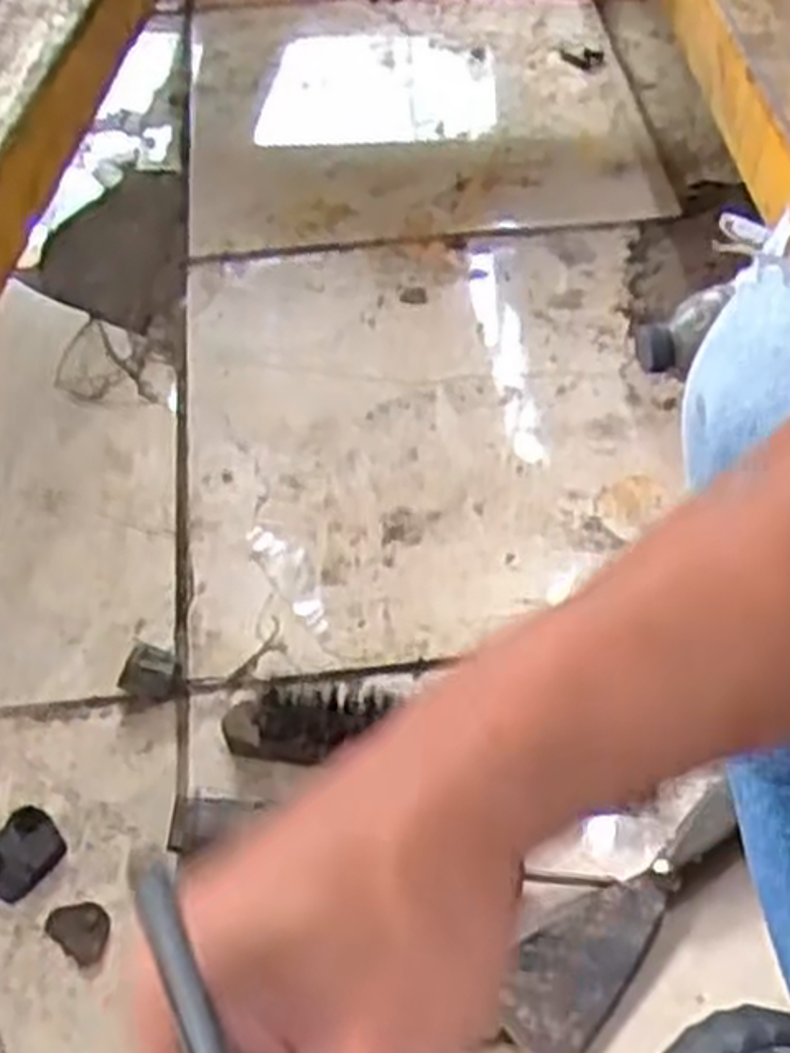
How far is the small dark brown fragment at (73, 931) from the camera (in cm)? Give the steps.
Edge pixels: (86, 901), (86, 969)
True size ≈ 3.4 cm
Size in pixels = 969 − 901 = 68 px
Focal length ≈ 1250 px
Depth = focal length × true size / size in pixels = 1250 × 3.4 / 68 = 62.5 cm
